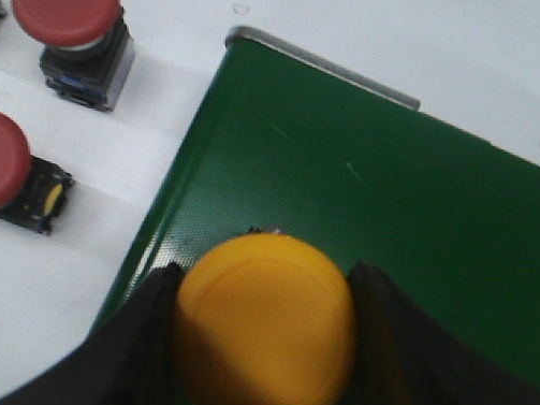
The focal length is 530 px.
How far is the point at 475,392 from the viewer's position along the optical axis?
0.073 metres

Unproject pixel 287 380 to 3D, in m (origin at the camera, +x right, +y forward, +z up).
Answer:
(0.003, 0.106, -0.035)

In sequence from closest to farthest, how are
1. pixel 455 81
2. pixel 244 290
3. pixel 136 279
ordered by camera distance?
pixel 244 290 → pixel 136 279 → pixel 455 81

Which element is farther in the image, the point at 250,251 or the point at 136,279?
the point at 136,279

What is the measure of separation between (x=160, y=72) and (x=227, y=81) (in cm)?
8.0

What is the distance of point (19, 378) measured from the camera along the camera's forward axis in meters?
0.232

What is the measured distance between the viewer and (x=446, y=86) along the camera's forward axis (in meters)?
0.292

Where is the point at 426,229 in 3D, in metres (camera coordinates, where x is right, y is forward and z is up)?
(0.059, 0.200, -0.010)

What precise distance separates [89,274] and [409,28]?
8.44 inches

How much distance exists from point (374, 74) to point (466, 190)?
0.106 metres

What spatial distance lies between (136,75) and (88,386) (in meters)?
0.217

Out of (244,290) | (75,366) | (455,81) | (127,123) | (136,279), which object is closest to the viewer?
(75,366)

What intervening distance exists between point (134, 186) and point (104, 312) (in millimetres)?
87

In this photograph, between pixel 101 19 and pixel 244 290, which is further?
pixel 101 19

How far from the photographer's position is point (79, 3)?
19.0 centimetres

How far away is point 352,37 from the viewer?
289 mm

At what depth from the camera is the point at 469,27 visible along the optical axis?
301 mm

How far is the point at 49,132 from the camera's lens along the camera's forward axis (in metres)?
0.253

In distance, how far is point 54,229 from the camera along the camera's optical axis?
24.5 cm

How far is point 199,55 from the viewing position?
27.3 cm

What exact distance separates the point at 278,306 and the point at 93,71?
16.0 cm

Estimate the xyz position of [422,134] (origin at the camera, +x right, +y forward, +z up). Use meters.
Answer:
(0.060, 0.207, 0.027)
